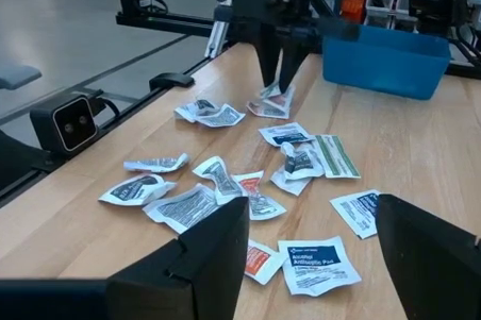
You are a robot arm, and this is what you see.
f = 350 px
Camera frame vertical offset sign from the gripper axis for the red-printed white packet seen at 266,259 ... down
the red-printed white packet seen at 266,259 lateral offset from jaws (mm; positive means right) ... -19
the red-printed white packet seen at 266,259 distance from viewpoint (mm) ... 247
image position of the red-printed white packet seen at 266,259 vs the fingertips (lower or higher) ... lower
